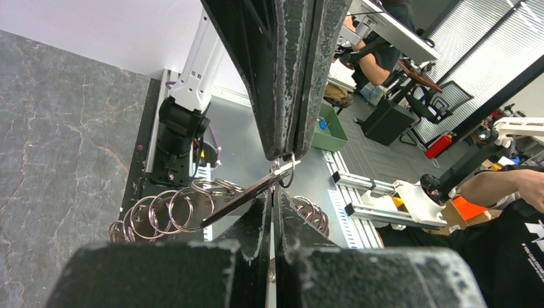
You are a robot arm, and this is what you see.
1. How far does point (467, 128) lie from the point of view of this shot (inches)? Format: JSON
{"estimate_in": 145.5}
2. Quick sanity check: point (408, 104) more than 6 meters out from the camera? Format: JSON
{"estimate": false}
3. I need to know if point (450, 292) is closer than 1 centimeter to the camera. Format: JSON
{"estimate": false}
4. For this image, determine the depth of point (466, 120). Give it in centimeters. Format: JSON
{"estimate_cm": 371.8}
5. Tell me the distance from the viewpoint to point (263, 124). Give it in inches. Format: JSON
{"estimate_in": 3.7}
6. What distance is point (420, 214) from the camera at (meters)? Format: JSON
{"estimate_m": 0.863}
